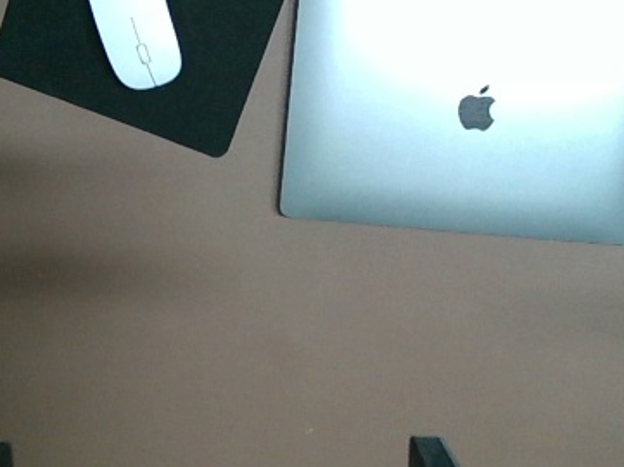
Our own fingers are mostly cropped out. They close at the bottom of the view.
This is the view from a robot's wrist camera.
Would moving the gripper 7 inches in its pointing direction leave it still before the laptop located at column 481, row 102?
Yes
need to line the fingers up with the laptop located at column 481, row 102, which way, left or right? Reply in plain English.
Relative to the end effector, the laptop located at column 481, row 102 falls on the right.
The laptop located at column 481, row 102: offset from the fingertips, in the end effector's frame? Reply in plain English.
Measured from the fingertips in the gripper frame, the laptop located at column 481, row 102 lies 7.5 inches right, 4.3 inches up and 15.3 inches forward.
